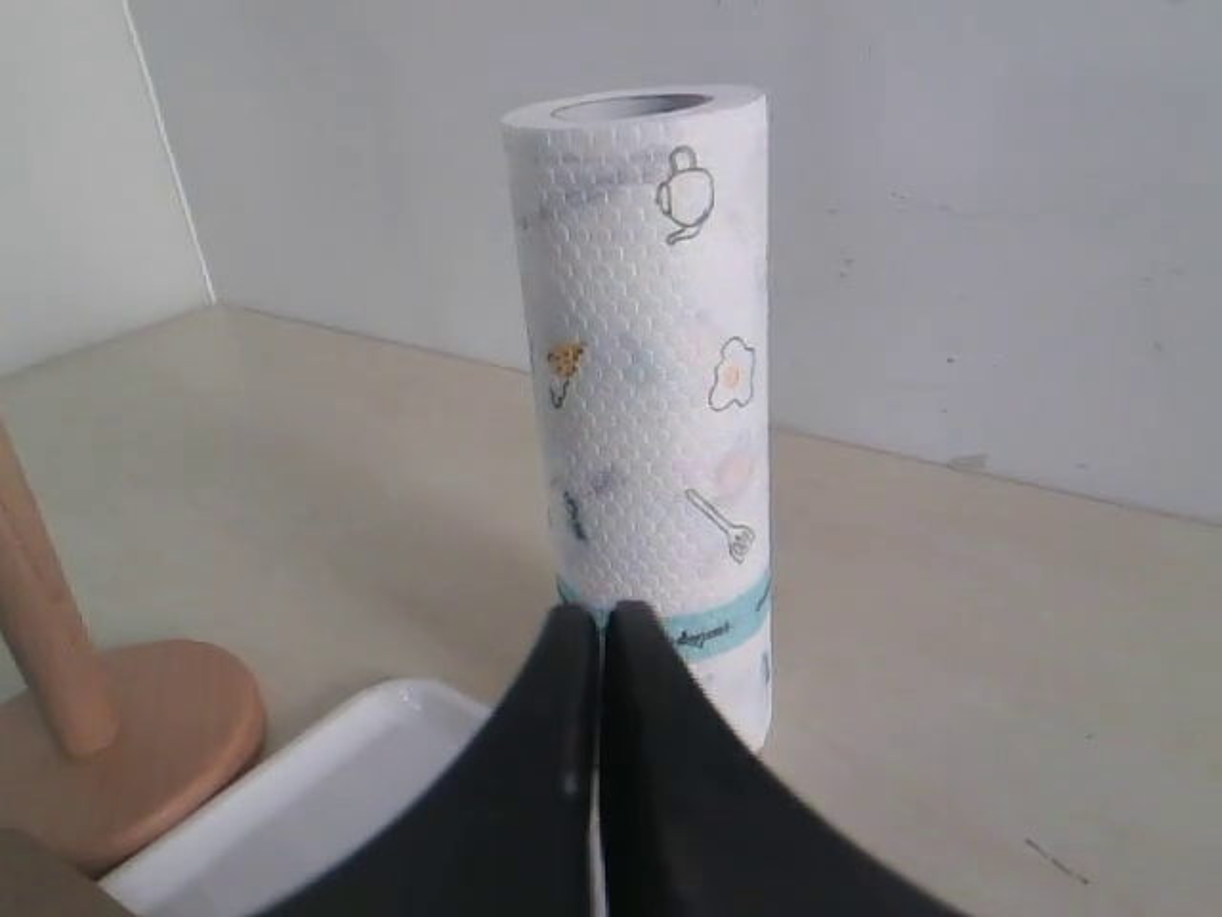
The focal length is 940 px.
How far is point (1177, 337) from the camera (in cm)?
42.9
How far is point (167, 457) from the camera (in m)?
0.68
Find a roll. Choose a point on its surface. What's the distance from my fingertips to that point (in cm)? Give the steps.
Where the fingertips would meet: at (604, 668), depth ≈ 12.0 cm
Roll: at (638, 190), depth ≈ 26.0 cm
Ahead = object depth - fingertip depth = 26.0 - 12.0 = 14.0 cm
Right of the fingertips ≈ 0.9 cm
Down from the fingertips ≈ -9.5 cm
Straight-line distance = √(ahead² + right² + down²) = √(14.0² + 0.9² + (-9.5)²) = 16.9 cm
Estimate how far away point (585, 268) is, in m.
0.27
